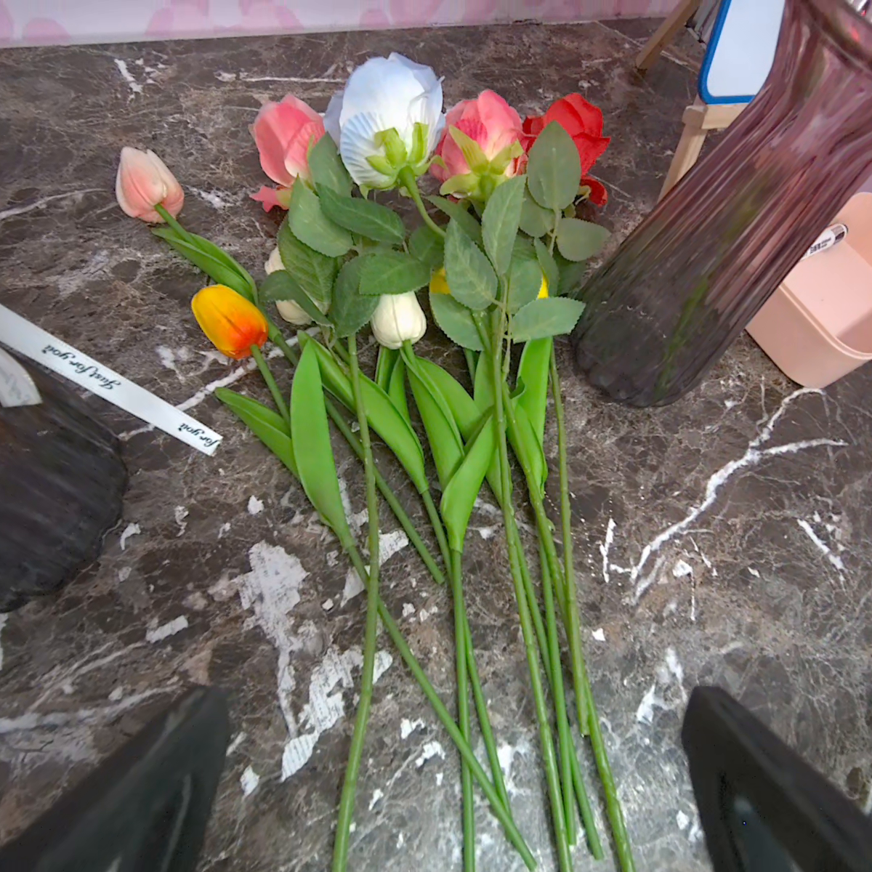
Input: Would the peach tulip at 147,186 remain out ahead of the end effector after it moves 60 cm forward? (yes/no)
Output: no
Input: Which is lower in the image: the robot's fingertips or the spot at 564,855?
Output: the spot at 564,855
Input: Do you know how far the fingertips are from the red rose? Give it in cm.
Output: 40.6 cm
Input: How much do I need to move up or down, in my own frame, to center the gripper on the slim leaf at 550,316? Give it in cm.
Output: 0.7 cm up
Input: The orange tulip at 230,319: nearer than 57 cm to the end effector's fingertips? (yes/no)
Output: yes
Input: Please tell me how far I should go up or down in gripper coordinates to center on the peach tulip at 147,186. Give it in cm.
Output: 8.0 cm up
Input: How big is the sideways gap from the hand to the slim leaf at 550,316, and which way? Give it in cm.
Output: 6.4 cm right
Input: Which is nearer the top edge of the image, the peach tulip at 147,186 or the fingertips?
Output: the peach tulip at 147,186
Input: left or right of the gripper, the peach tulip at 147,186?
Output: left
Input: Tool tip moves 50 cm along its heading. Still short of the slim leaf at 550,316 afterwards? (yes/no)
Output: no
